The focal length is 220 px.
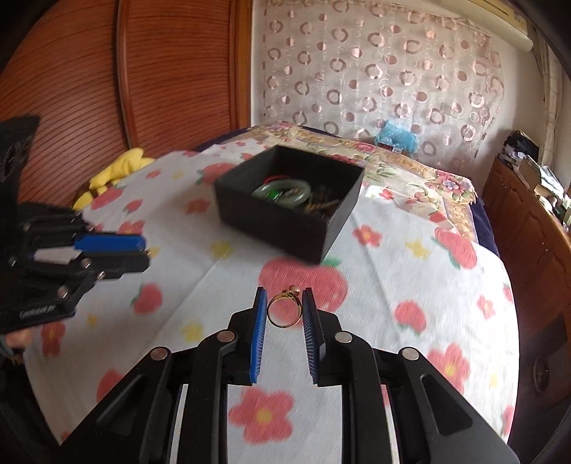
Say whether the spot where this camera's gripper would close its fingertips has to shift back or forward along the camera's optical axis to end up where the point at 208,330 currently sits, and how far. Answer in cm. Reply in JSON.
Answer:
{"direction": "forward", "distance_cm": 2.7}

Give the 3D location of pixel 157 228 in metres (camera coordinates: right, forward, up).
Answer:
(-0.158, 0.240, 0.015)

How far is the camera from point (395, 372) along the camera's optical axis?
0.062 meters

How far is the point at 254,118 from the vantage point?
211.8 cm

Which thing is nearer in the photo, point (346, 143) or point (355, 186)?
point (355, 186)

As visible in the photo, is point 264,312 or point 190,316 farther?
point 190,316

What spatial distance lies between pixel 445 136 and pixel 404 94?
50.2 cm

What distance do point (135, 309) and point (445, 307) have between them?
29.8 centimetres

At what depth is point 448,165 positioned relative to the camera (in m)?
1.458

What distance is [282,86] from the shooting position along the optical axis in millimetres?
1761

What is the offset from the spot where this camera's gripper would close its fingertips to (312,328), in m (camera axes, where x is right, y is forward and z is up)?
(0.011, -0.044, 0.000)

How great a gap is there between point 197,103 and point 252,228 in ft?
3.511

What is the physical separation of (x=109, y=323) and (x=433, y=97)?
2.169m

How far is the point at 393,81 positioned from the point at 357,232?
6.206ft

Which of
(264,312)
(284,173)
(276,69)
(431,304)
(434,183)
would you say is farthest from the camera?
(276,69)

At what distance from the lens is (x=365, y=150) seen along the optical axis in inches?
45.39

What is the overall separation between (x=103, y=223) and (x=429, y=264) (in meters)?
0.439

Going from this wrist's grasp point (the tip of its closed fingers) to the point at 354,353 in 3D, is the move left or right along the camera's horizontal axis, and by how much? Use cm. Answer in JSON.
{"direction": "right", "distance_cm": 2.4}

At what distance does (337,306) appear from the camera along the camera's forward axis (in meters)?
0.176

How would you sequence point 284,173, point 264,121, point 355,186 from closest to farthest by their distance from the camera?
point 355,186 < point 284,173 < point 264,121

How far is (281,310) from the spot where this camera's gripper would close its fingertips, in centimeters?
4.8

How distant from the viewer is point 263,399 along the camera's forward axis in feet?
0.395

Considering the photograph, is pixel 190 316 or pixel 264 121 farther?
pixel 264 121

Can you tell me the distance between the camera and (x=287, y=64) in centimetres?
158.9

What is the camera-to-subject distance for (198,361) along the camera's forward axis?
6.3cm

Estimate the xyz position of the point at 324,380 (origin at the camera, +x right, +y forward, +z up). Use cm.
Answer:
(1.4, 6.7, -5.0)

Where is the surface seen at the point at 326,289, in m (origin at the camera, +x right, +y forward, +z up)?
(0.036, 0.188, -0.043)
